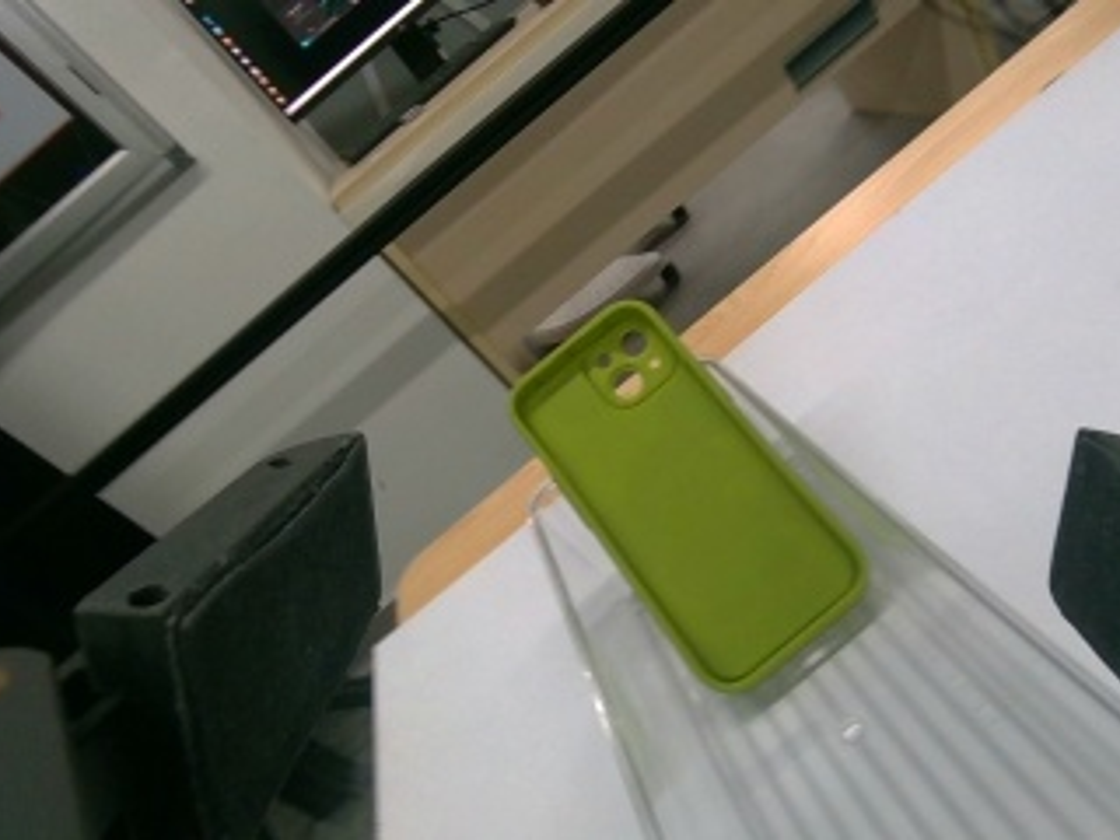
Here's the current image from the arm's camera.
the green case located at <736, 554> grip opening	74 mm.
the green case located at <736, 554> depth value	288 mm.
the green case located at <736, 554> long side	152 mm.
